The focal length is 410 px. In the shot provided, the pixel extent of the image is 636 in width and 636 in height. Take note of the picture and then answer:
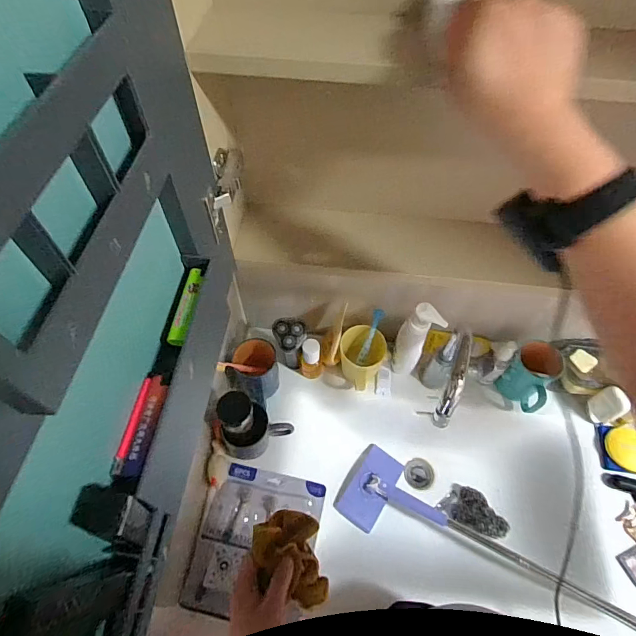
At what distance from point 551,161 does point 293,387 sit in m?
0.637

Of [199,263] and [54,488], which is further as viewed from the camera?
[199,263]

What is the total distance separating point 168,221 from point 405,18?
0.275 m

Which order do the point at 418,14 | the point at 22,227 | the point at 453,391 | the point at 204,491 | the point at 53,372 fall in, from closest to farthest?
the point at 22,227
the point at 53,372
the point at 418,14
the point at 453,391
the point at 204,491

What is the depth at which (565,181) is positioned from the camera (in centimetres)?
27.2

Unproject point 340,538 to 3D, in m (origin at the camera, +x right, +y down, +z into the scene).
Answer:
(0.042, 0.415, 0.777)

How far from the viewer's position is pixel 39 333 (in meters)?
0.183

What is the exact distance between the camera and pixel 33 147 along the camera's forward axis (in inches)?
6.76

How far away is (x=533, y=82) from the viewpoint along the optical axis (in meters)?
0.263

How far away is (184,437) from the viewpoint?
33.9 cm

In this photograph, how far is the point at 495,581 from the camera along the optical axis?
680 millimetres

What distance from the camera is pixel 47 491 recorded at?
22.1cm

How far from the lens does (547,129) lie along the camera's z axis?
26.7 centimetres

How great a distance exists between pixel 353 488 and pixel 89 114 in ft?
2.592

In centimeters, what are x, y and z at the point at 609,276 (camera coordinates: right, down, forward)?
(20.4, -2.9, 28.9)

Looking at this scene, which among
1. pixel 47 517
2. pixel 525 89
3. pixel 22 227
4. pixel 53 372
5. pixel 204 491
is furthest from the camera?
pixel 204 491

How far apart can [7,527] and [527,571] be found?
2.449 feet

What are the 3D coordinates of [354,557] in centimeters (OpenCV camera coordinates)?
(6.7, 44.2, 76.0)

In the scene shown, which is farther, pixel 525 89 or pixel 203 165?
pixel 203 165

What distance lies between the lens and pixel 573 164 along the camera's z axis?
26.4 cm

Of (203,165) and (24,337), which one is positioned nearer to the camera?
(24,337)

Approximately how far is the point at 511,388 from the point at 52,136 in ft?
2.706

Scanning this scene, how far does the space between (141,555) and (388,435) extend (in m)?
0.677
